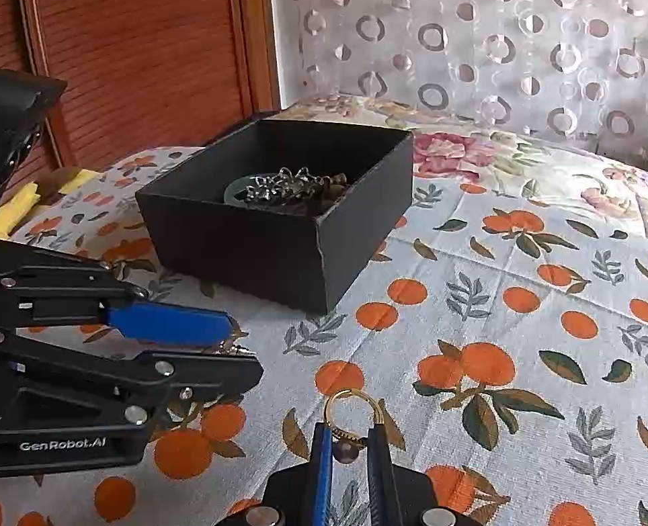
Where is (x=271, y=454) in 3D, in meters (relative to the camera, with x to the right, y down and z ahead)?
(-0.021, 0.074, 0.149)

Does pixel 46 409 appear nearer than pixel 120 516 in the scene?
Yes

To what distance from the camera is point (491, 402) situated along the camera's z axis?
0.516 feet

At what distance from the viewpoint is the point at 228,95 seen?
1298 millimetres

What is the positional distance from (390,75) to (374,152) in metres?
2.01

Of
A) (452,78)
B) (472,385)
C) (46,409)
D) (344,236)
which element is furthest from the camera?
(452,78)

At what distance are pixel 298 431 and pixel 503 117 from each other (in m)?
2.09

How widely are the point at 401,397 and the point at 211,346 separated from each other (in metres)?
0.09

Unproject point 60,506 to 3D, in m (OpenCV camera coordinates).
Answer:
(-0.119, 0.099, 0.131)

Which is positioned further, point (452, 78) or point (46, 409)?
point (452, 78)

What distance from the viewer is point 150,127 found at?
105.1 centimetres

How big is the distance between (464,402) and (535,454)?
0.04 m

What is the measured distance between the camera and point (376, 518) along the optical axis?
0.08 m

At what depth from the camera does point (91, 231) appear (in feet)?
1.08

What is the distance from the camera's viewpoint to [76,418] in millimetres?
94

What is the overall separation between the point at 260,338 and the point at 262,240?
0.05 m

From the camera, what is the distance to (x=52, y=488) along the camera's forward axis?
13.8 centimetres

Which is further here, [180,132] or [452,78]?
[452,78]

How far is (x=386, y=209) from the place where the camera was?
244 mm

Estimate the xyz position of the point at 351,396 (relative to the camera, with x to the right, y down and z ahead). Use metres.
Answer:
(0.011, 0.056, 0.169)

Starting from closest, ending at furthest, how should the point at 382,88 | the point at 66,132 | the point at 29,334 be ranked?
the point at 29,334 < the point at 66,132 < the point at 382,88

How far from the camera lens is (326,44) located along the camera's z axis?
2.08 m

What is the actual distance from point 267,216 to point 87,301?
0.09m
